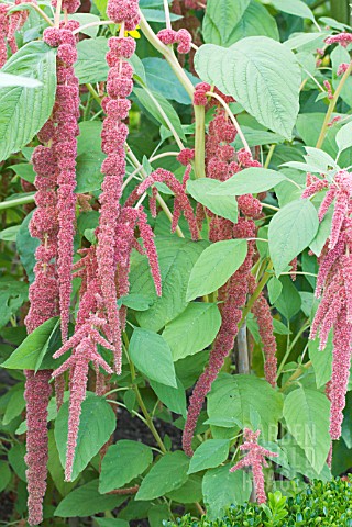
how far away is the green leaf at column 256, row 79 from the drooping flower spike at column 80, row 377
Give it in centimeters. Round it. 36
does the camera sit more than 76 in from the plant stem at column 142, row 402 no
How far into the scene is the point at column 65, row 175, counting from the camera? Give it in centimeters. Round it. 119
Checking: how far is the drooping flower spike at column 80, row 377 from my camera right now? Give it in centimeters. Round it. 116
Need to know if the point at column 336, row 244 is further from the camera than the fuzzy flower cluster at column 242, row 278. no
